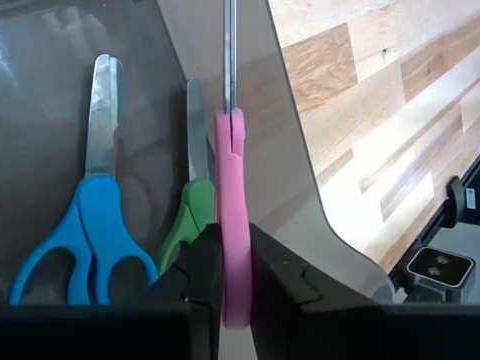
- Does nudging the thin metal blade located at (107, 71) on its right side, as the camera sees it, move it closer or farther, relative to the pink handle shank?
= farther
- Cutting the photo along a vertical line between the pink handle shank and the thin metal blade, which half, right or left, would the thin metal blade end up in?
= left
